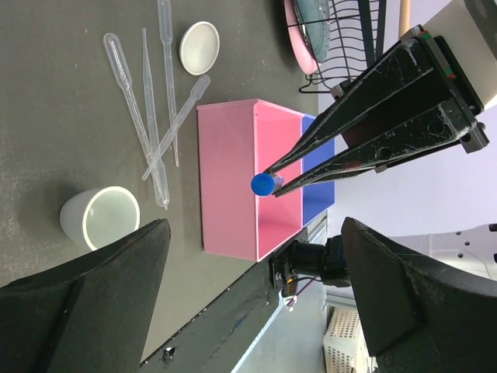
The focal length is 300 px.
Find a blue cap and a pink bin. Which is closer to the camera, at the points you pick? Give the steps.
Blue cap: pixel (262, 184), depth: about 16.7 cm
Pink bin: pixel (244, 135), depth: about 30.8 cm
Compare the depths: 16.7 < 30.8
Closer: blue cap
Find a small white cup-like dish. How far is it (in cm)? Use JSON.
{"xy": [97, 217], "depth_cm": 21.7}
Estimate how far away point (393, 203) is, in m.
0.81
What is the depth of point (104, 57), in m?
0.23
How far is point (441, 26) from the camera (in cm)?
16.5
